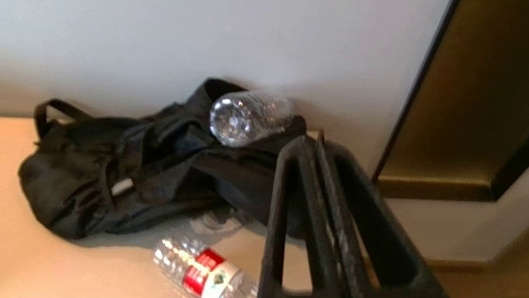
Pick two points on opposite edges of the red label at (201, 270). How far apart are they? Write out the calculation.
Real size ≈ 6.5 cm
Opposite edges: (189, 289), (214, 252)
Apparent size = √((214 − 189)² + (289 − 252)²) = 45 px
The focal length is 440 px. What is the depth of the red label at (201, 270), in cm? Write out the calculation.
Distance = focal length × real size ÷ apparent size = 440 × 6.5 ÷ 45 = 63.6 cm
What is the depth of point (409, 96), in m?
0.818
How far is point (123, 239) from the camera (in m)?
0.723
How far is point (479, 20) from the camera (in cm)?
68.3
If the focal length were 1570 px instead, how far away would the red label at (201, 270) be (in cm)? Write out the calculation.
Distance = focal length × real size ÷ apparent size = 1570 × 6.5 ÷ 45 = 226.8 cm
